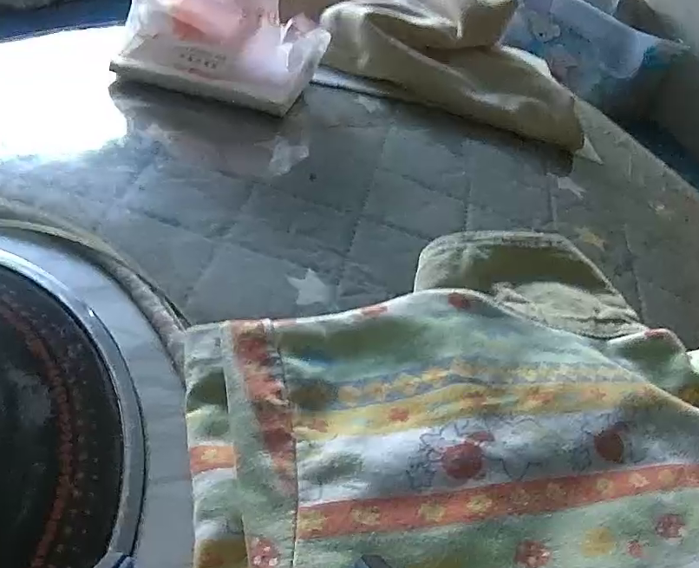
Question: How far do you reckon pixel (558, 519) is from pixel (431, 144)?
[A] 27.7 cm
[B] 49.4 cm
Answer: [A]

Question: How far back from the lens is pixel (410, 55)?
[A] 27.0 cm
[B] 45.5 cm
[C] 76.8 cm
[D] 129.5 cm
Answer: [B]

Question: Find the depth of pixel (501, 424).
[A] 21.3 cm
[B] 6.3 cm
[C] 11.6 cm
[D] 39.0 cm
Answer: [A]

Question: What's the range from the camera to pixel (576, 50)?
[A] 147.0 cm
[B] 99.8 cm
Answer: [A]

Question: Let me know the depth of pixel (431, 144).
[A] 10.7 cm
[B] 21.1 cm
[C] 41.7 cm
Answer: [C]

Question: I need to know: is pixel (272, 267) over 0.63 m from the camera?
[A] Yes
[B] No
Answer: [B]

